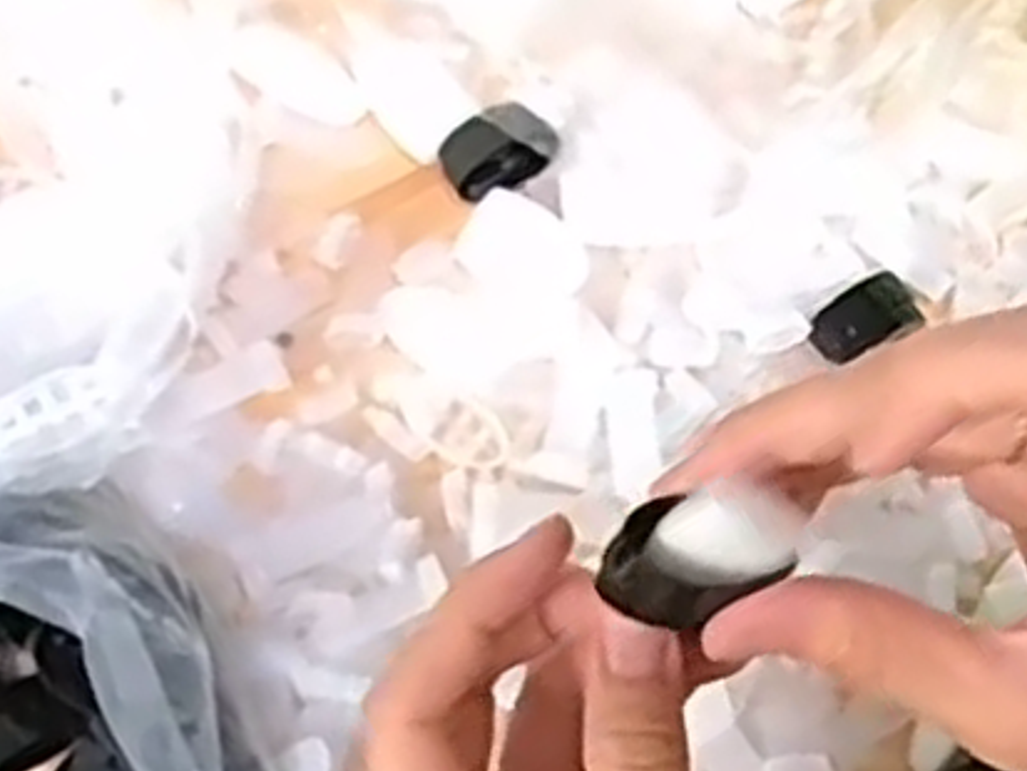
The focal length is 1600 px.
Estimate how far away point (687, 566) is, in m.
0.273
